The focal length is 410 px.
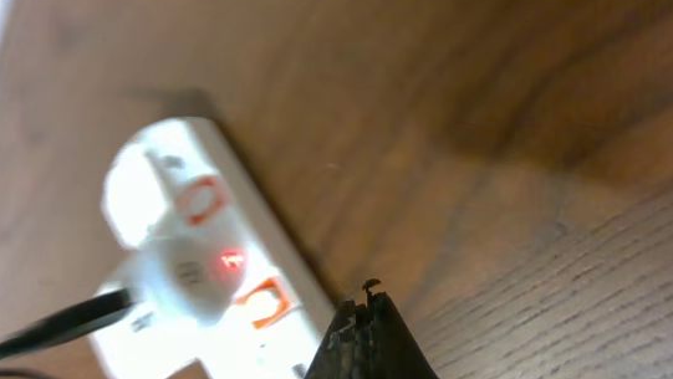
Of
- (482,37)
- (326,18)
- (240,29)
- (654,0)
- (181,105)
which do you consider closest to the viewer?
(654,0)

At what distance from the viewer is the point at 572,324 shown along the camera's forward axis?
12.6cm

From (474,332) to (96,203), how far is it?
25.5 cm

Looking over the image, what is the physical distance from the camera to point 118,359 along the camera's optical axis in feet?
0.561

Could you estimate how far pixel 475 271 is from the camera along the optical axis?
14.1 cm

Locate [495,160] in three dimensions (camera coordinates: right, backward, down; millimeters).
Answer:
(53, -132, -10)

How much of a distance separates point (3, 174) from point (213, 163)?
0.292 m

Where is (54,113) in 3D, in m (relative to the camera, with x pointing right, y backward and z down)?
(-0.201, -0.293, -0.054)

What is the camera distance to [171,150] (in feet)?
0.618

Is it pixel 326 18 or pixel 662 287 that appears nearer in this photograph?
pixel 662 287

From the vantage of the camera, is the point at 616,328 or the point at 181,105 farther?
the point at 181,105

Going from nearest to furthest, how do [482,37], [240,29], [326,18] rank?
[482,37] < [326,18] < [240,29]

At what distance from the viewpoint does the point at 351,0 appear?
0.501 ft

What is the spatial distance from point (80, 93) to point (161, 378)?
19.8 cm

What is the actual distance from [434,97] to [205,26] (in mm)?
122

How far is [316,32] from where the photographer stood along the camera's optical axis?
16.3 centimetres

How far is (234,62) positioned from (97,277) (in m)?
0.200

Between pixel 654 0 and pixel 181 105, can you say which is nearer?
pixel 654 0

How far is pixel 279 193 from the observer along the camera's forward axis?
186 mm

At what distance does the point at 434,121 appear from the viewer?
14.1 centimetres

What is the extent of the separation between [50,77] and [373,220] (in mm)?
268

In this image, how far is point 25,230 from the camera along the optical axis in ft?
1.148

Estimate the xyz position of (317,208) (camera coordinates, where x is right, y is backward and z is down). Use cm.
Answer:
(-0.8, -17.5, 0.8)
